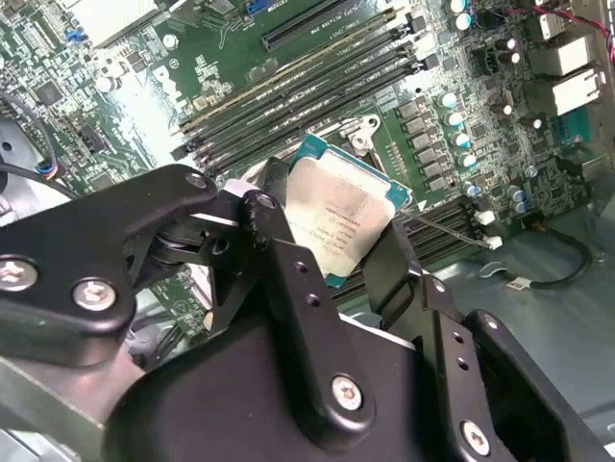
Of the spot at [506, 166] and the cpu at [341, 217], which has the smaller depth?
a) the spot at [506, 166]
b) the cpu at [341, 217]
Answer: b
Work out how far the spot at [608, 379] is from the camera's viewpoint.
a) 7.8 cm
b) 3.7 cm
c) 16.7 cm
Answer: c
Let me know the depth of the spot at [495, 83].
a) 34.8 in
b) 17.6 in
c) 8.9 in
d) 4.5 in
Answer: c
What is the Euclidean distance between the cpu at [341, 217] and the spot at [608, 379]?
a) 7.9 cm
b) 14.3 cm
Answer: b
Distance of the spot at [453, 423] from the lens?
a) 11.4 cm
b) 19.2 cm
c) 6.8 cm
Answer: c
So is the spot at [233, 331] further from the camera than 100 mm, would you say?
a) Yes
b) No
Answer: b
